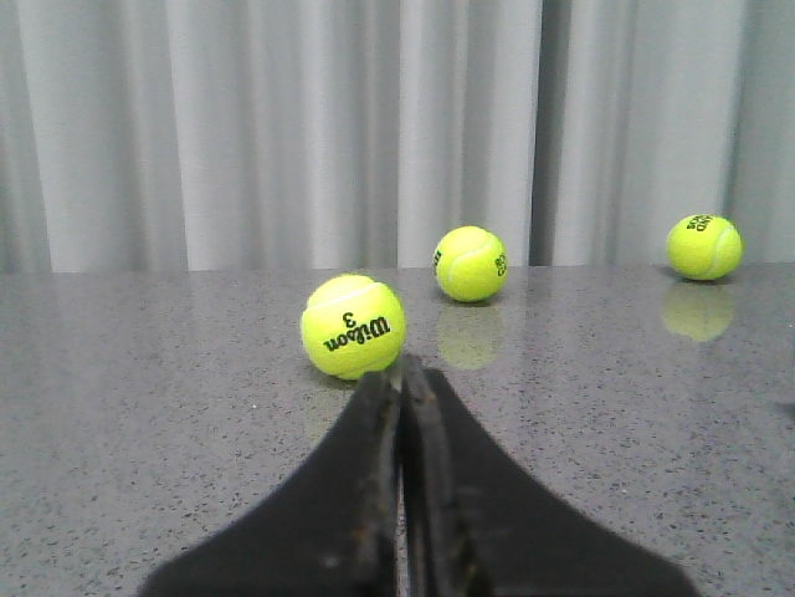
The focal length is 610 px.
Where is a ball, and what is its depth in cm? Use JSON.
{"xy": [352, 320], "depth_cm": 37.1}
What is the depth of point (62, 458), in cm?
31.8
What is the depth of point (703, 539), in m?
0.25
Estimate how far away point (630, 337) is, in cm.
46.7
